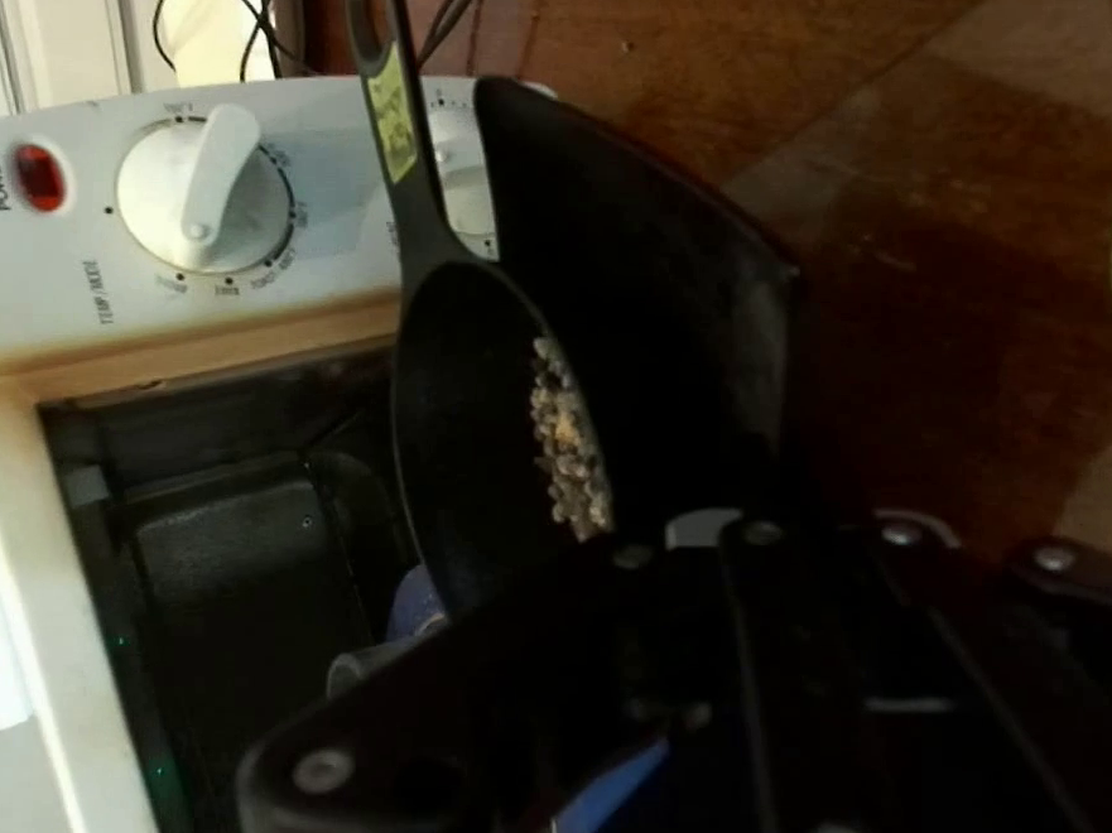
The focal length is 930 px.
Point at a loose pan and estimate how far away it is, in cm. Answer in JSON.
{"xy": [471, 414], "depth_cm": 22.6}
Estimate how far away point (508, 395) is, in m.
0.22
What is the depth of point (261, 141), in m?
0.24
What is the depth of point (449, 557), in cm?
23.1
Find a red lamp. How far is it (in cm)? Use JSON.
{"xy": [39, 177], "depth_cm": 21.5}
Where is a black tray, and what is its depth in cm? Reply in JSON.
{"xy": [663, 280], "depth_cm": 16.7}
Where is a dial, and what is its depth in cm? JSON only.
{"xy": [203, 194], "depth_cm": 21.6}
